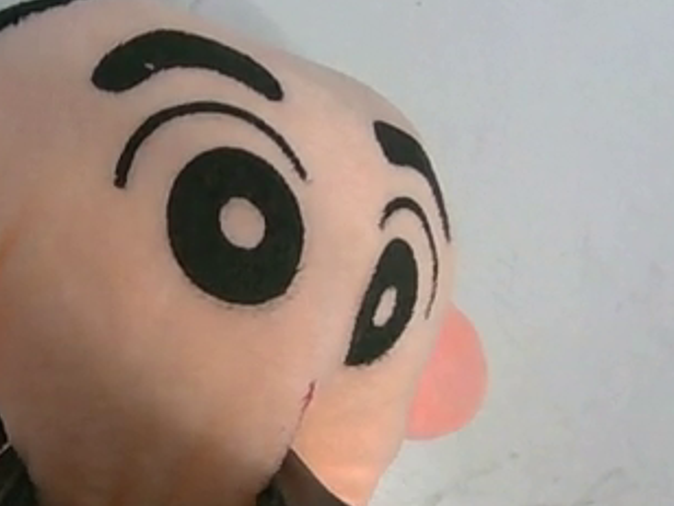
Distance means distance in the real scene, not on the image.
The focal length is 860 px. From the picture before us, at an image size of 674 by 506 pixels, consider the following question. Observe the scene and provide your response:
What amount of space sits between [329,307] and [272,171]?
2.2 centimetres

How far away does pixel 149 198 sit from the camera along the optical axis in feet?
0.388

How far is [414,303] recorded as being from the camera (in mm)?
148

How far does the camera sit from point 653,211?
351mm

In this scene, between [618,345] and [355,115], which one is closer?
[355,115]

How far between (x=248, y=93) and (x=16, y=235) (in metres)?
0.041

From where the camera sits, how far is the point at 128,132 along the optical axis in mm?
121

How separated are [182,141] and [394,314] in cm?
4.6

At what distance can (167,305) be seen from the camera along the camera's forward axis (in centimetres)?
11.5

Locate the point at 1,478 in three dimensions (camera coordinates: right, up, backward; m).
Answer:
(-0.043, -0.029, -0.103)

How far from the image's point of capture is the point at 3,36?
126mm

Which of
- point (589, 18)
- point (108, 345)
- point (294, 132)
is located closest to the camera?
point (108, 345)

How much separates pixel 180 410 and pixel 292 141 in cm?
4.4

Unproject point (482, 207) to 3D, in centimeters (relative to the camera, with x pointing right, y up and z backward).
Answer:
(4.6, 1.4, -29.3)

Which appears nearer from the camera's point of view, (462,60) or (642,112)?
(462,60)

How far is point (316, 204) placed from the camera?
13.0 cm

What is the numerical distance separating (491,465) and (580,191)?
0.332 feet

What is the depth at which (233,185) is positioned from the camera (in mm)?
123

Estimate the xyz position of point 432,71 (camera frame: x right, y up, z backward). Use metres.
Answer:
(0.027, 0.054, -0.272)

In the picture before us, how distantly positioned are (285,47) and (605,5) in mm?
134

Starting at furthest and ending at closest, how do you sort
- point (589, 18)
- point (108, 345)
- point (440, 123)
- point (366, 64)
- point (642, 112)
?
point (642, 112), point (589, 18), point (440, 123), point (366, 64), point (108, 345)

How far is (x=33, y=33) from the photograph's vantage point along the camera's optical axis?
0.414ft

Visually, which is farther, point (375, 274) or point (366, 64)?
point (366, 64)
